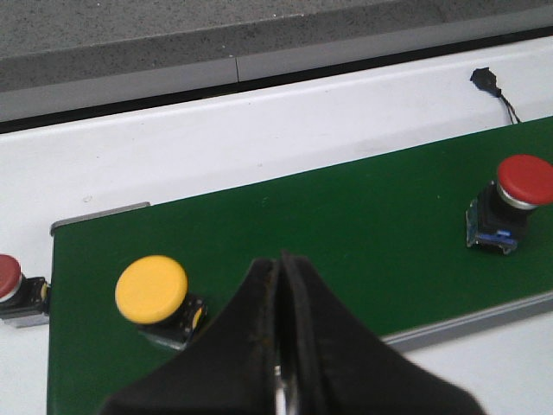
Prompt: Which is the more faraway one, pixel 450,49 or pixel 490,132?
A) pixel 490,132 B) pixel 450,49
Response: B

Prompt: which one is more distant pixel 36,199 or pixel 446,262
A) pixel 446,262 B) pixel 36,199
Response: B

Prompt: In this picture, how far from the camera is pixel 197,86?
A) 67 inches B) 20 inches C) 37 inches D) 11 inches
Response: B

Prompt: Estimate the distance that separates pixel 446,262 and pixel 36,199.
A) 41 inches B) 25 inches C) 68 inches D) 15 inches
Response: D

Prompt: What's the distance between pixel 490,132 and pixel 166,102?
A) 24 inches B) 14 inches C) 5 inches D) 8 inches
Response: B

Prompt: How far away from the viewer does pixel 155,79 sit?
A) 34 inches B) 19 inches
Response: B

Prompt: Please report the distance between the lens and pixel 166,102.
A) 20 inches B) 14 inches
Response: A

